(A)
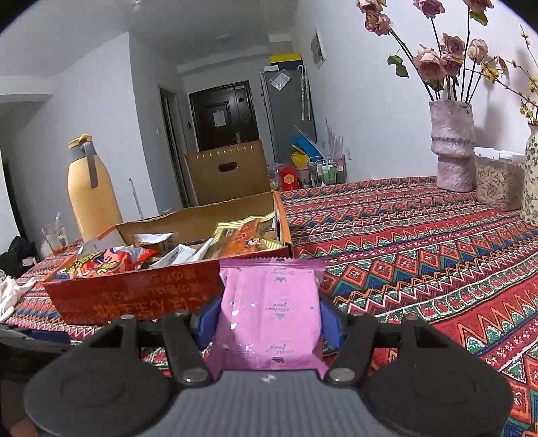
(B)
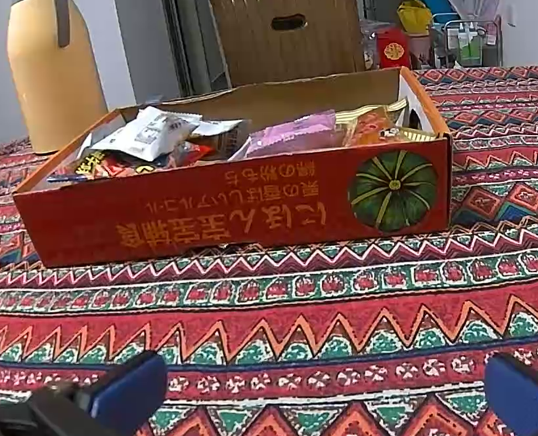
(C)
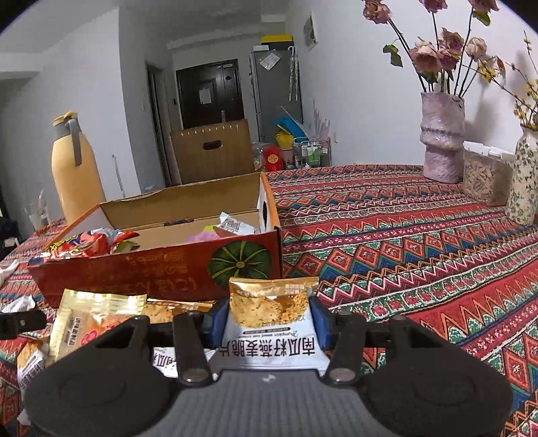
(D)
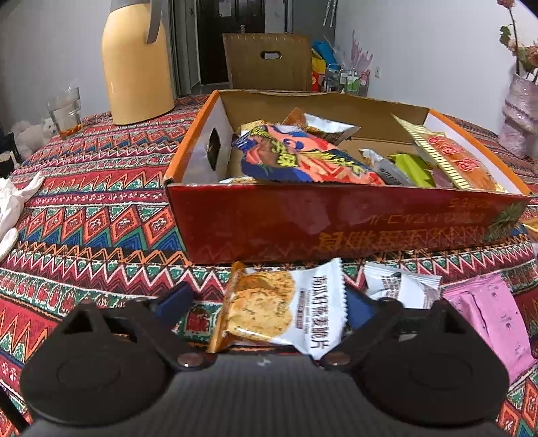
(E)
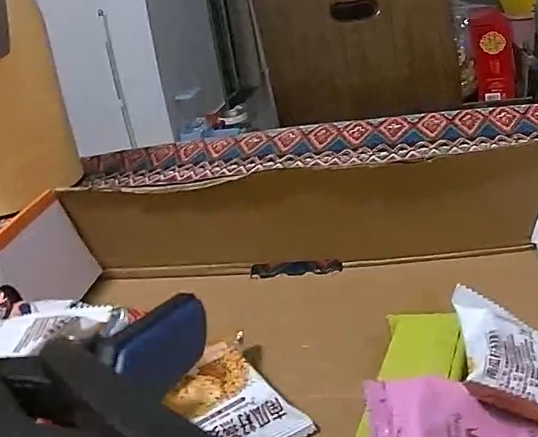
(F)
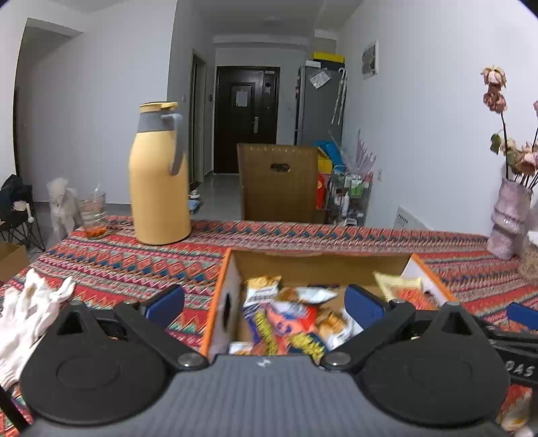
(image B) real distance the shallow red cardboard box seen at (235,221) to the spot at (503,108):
39.9 centimetres.
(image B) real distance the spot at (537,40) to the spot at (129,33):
235.7 centimetres.
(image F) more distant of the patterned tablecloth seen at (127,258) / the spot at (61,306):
The patterned tablecloth seen at (127,258).
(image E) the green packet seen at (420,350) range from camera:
24.5 centimetres.
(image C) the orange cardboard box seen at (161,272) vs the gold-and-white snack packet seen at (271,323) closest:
The gold-and-white snack packet.
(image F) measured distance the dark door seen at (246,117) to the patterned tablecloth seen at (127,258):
453.5 centimetres.
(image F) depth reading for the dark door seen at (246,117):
448.3 centimetres.
